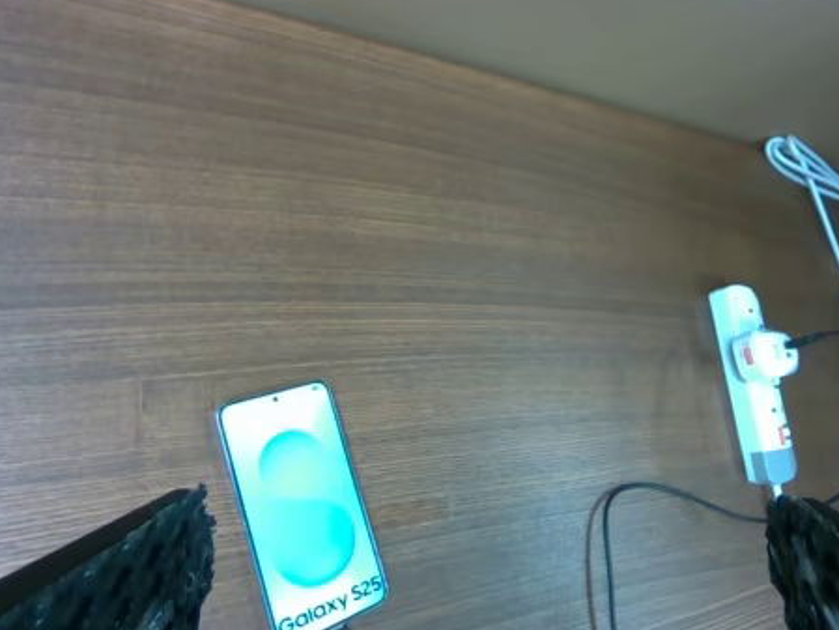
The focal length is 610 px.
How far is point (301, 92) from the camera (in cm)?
45.9
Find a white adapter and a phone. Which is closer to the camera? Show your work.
White adapter: pixel (759, 361), depth ~ 58.9 cm
Phone: pixel (316, 554), depth ~ 36.3 cm
Comparison: 36.3 < 58.9
Answer: phone
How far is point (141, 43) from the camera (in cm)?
40.4
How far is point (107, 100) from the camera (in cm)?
38.2
